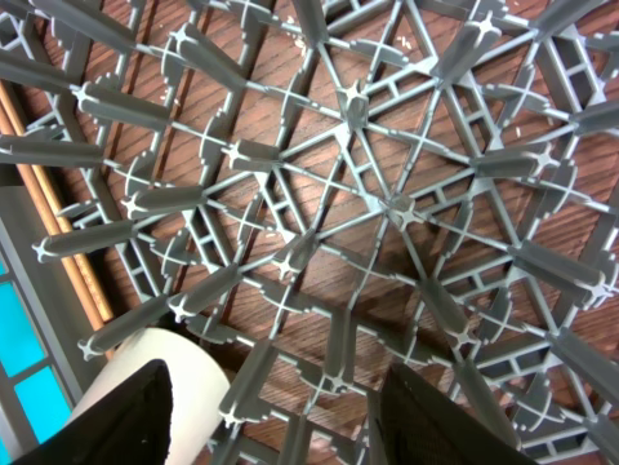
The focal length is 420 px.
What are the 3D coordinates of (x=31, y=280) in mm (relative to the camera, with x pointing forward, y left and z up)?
(230, 162, -28)

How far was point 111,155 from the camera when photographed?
0.260 meters

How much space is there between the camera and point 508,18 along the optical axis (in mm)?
219

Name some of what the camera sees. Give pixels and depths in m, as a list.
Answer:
- cup (188, 375): 0.217 m

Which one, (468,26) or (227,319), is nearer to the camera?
(468,26)

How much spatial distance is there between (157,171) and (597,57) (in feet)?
0.817

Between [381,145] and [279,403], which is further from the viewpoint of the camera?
[279,403]

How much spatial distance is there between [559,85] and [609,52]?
0.082ft

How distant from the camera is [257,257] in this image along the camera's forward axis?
260 millimetres

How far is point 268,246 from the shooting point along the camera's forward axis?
258 mm

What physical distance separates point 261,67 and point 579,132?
6.81 inches

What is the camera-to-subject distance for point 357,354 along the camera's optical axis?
26.6 cm

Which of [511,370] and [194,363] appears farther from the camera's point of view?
[511,370]

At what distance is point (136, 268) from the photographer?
263 millimetres

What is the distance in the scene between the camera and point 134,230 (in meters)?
0.257

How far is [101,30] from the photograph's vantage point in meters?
0.212

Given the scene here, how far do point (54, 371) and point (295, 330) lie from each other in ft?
0.471

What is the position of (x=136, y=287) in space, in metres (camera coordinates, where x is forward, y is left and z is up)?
(0.264, 0.113, -0.036)
